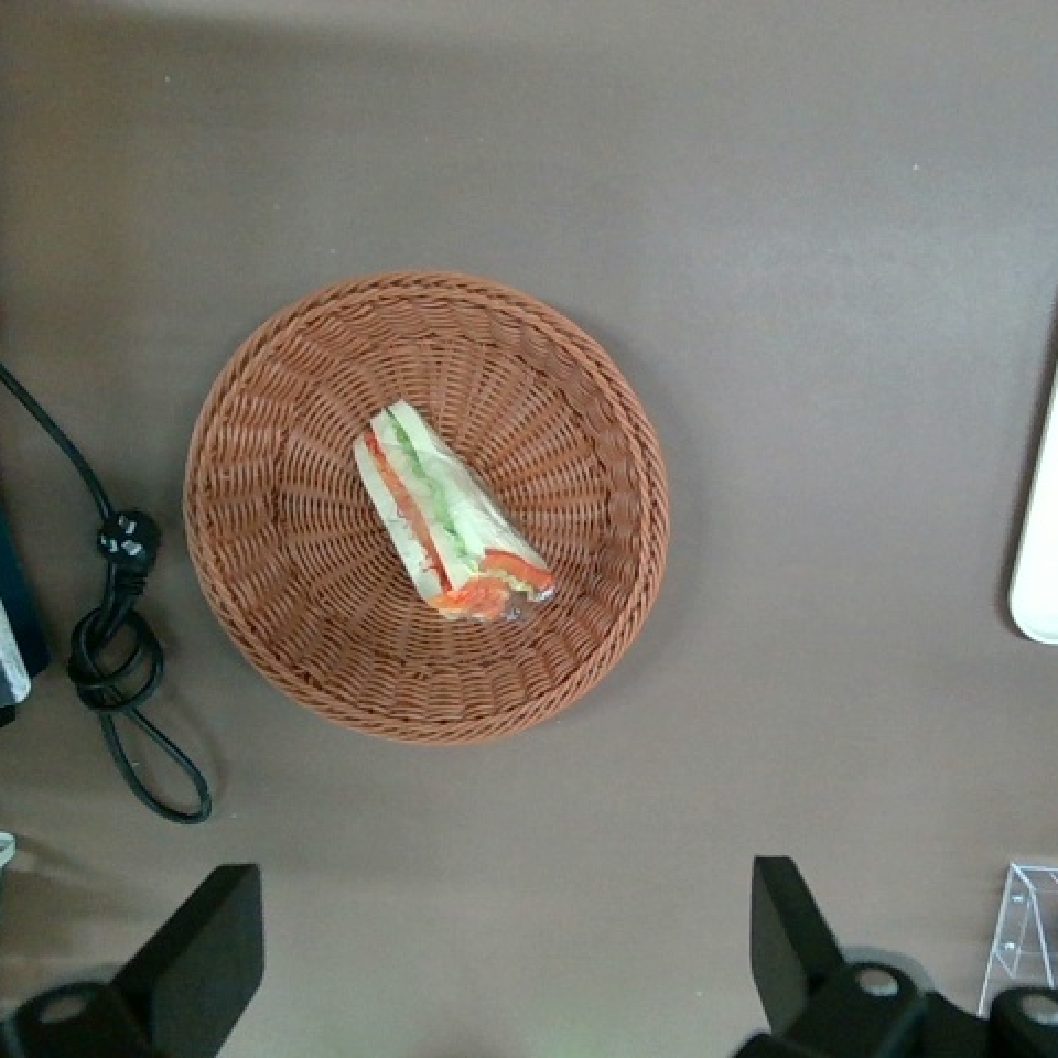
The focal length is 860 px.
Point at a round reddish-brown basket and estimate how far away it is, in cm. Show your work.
Pixel: (294, 629)
Edge pixels: (184, 508), (668, 508)
Size in the image = 668 − 184 = 484 px
Actual size ≈ 29.5 cm
Distance = focal length × actual size / size in the image = 860 × 29.5 / 484 = 52.4 cm
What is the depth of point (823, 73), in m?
0.522
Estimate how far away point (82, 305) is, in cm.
54.0
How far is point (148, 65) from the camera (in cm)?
51.4
